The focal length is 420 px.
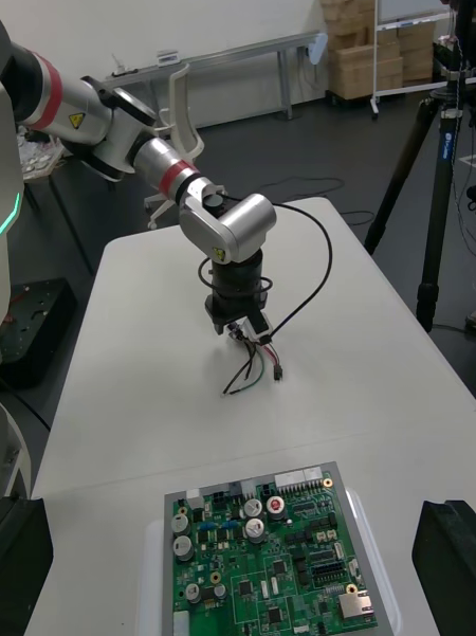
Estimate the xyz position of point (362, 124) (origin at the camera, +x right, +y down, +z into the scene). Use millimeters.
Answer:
(1292, -2016, 4267)

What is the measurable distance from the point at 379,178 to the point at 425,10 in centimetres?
209.9

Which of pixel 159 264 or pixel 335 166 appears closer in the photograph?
pixel 159 264

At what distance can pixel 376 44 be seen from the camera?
420.4 cm

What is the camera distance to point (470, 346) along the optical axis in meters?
1.721

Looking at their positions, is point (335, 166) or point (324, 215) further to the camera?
point (335, 166)

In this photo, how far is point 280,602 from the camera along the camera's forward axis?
0.361 meters

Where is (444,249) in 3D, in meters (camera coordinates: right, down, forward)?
(1.155, -0.385, 2.307)

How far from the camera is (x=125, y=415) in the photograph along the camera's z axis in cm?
76.0

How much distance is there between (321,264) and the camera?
3.408 feet

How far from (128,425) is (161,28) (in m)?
4.855

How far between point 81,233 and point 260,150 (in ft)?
6.573

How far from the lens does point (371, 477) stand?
587mm

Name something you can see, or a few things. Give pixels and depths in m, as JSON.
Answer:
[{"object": "board", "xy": [271, 564], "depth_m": 0.385}, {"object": "harness", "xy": [277, 373], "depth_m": 0.766}]

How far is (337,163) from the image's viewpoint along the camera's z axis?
3.546 metres

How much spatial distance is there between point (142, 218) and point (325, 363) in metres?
2.854

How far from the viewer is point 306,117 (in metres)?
4.809

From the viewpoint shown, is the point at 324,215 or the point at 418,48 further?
the point at 418,48
